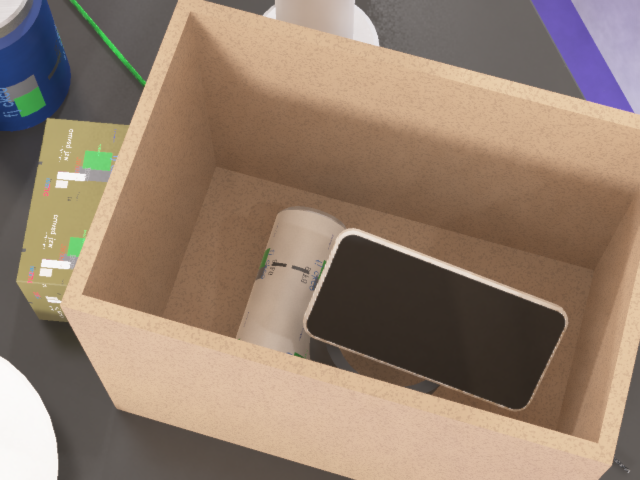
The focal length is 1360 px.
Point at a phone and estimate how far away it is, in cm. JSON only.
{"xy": [434, 320], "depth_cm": 83.6}
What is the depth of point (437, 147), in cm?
85.8
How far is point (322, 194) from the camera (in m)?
0.982
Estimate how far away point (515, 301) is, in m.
0.832
